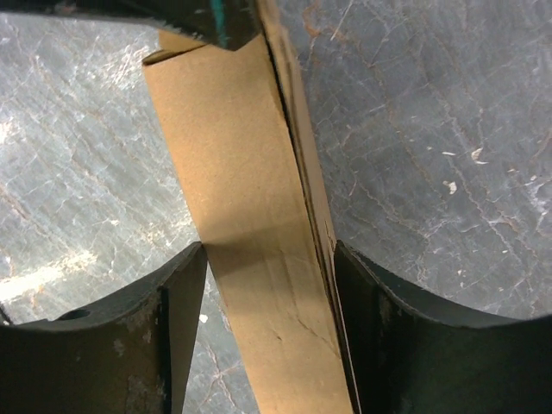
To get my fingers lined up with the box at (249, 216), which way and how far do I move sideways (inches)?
0.3 inches left
